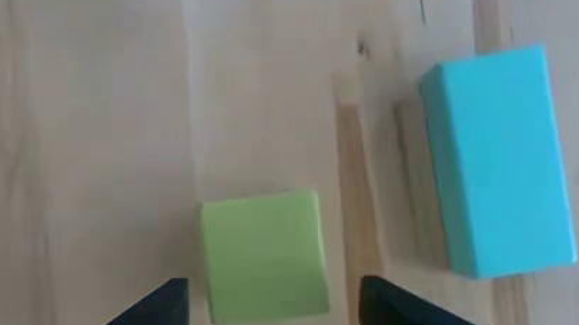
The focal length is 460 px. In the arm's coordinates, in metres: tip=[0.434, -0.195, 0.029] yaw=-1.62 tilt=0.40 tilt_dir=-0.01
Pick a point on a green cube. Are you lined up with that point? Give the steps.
Green cube: pixel (265, 257)
Spot straight below the gripper: (279, 291)
Gap right in the picture: about -0.003 m
Gap up in the picture: about 0.009 m
Picture right, in the arm's axes = (cos(yaw), sin(yaw)) = (cos(-1.62), sin(-1.62)) = (-0.049, -0.999)
Picture up, in the arm's axes = (-sin(yaw), cos(yaw)) = (0.999, -0.049)
Move = gap right * picture right + gap up * picture up = -0.003 * (-0.049, -0.999) + 0.009 * (0.999, -0.049) = (0.009, 0.003) m
Goal = tip + move = (0.434, -0.195) + (0.009, 0.003) = (0.443, -0.192) m
Distance to move = sqrt(0.009^2 + 0.003^2) = 0.009 m
Lined up (within 0.02 m)? 0.009 < 0.02, so yes
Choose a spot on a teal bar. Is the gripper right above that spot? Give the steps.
Teal bar: pixel (498, 160)
Spot straight below the gripper: (279, 291)
Gap right in the picture: about 0.062 m
Gap up in the picture: about 0.035 m
Picture right, in the arm's axes = (cos(yaw), sin(yaw)) = (cos(-1.62), sin(-1.62)) = (-0.049, -0.999)
Picture up, in the arm's axes = (-sin(yaw), cos(yaw)) = (0.999, -0.049)
Move = gap right * picture right + gap up * picture up = 0.062 * (-0.049, -0.999) + 0.035 * (0.999, -0.049) = (0.032, -0.064) m
Goal = tip + move = (0.434, -0.195) + (0.032, -0.064) = (0.466, -0.259) m
Distance to move = sqrt(0.032^2 + (-0.064)^2) = 0.072 m
Lined up (within 0.02 m)? 0.072 >= 0.02, so no
